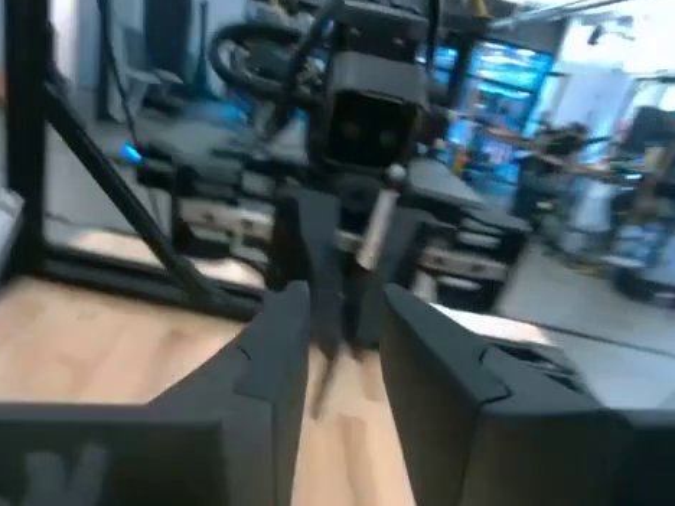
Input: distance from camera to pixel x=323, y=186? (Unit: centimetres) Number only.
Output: 23.4
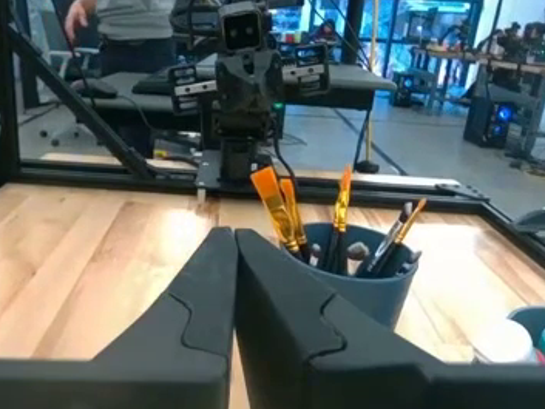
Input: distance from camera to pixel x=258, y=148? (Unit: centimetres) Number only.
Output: 78.8
